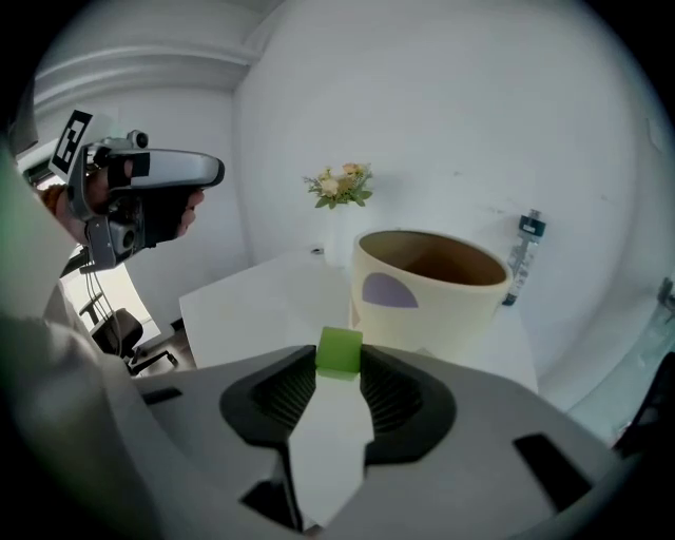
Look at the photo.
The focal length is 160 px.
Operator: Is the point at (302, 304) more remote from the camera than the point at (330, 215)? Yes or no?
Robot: no
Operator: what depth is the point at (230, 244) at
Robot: about 124.3 cm
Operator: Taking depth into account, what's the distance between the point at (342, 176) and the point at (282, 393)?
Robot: about 45.8 cm
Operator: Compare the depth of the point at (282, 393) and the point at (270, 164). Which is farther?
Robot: the point at (270, 164)
